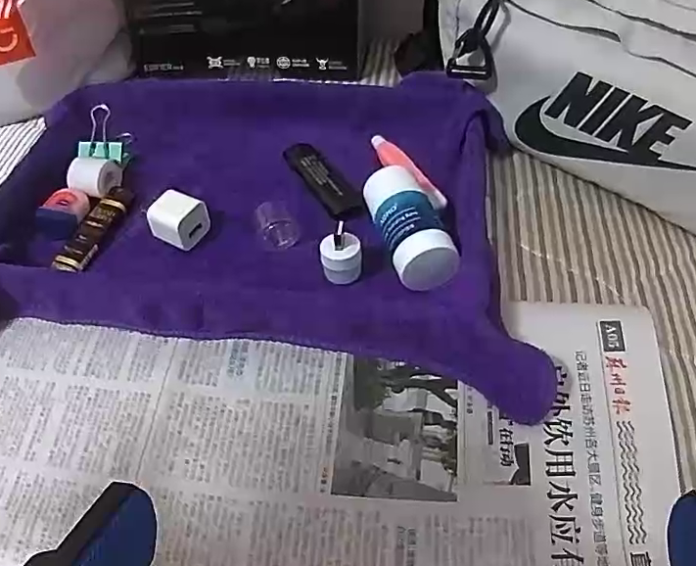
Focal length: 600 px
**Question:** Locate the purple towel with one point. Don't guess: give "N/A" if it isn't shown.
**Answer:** (206, 298)

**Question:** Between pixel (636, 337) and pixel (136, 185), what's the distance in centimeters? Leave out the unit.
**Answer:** 35.0

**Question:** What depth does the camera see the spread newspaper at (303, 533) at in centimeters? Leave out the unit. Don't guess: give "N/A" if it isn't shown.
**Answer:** 25.9

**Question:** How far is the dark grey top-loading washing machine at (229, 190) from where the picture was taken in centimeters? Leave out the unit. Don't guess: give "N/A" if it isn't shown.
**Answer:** N/A

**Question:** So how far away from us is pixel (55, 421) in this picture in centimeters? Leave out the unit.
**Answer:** 30.1

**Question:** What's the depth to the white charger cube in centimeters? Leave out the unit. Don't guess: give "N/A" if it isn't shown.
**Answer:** 35.6

